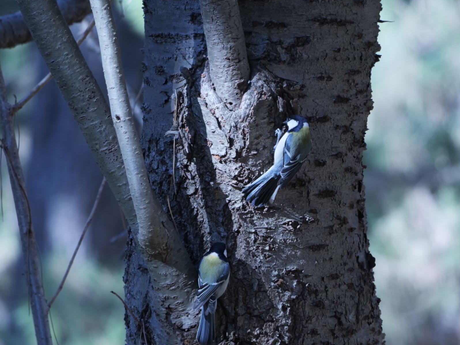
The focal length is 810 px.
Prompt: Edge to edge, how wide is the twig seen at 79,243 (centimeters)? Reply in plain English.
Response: The span of the twig seen at 79,243 from edge to edge is 0.5 centimetres.

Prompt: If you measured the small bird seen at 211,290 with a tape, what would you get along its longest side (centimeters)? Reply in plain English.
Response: The physical length of the small bird seen at 211,290 comes to roughly 12.9 centimetres.

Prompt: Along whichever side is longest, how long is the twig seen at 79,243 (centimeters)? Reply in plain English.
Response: The longest side of the twig seen at 79,243 is approximately 20.6 centimetres.

